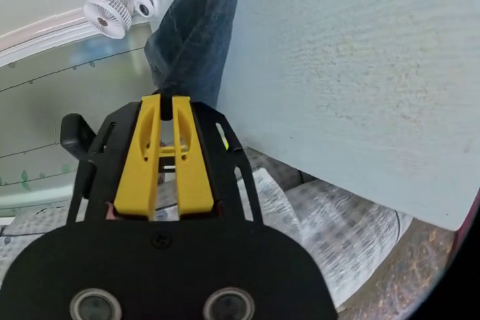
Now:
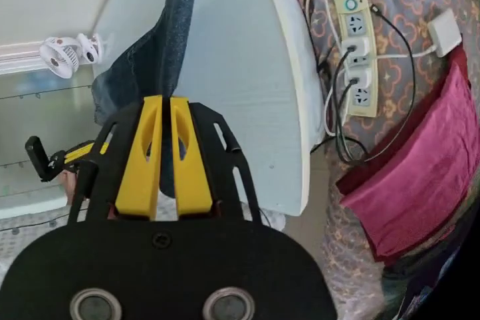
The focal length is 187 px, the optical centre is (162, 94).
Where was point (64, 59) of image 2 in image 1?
[114, 16]
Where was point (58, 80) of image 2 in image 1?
[113, 44]
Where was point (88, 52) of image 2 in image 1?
[140, 5]
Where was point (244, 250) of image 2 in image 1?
on the gripper
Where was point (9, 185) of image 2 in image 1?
[69, 161]
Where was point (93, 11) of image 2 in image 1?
out of view
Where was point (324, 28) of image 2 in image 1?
out of view
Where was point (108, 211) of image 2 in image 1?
on the gripper
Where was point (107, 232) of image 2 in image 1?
on the gripper
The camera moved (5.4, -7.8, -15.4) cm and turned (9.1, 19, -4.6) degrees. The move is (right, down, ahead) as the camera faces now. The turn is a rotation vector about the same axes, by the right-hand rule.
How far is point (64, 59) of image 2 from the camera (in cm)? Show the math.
In image 1: (114, 16)
Lens distortion: too large to triangulate
Estimated depth ~ 78.7 cm
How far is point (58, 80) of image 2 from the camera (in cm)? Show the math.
In image 1: (113, 44)
Lens distortion: too large to triangulate
Estimated depth ~ 113.9 cm
